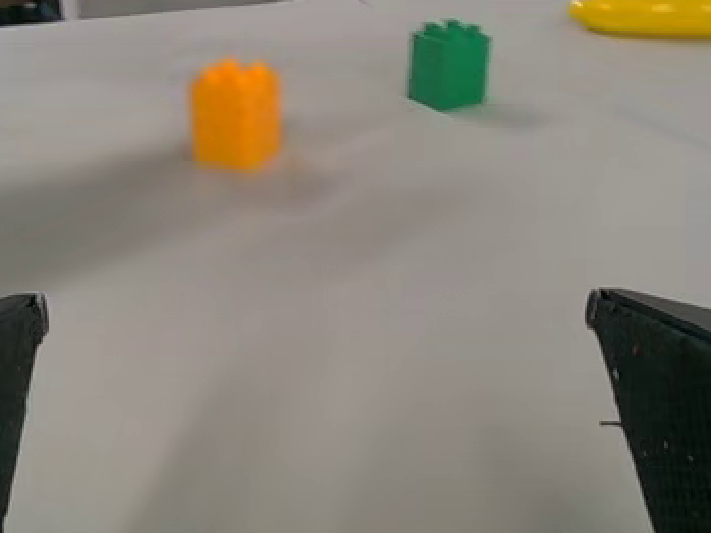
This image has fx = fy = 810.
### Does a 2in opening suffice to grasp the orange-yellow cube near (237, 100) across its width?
Yes.

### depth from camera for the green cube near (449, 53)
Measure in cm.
42.4cm.

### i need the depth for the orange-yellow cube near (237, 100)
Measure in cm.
35.0cm.

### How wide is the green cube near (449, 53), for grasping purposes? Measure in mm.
41mm.

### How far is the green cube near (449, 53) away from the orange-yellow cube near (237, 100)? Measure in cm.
13.6cm.

